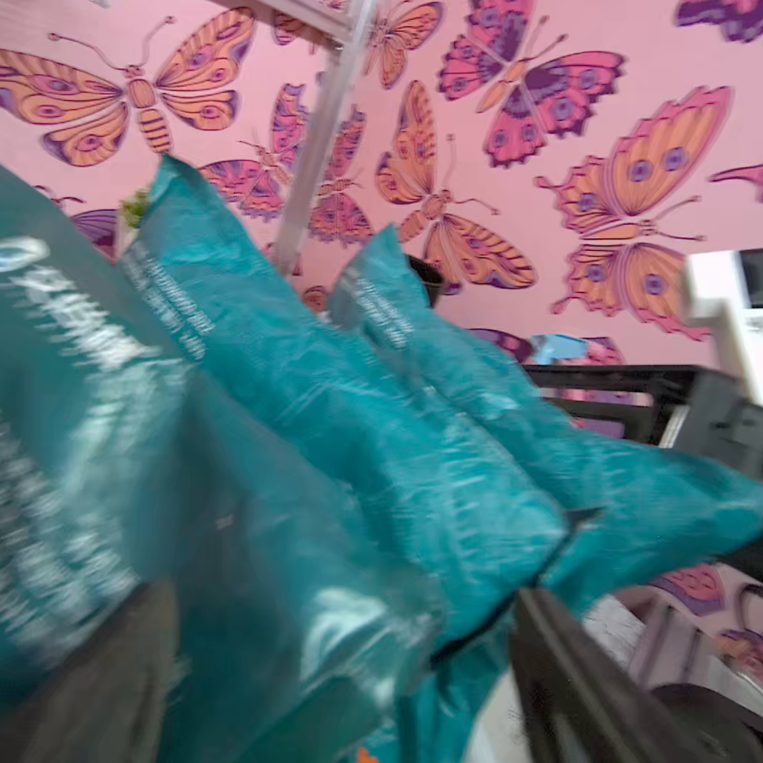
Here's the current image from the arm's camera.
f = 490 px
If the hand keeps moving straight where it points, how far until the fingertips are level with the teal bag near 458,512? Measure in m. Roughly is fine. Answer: It's 0.03 m.
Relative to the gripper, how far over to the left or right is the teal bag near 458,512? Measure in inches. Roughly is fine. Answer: That's 1 in right.
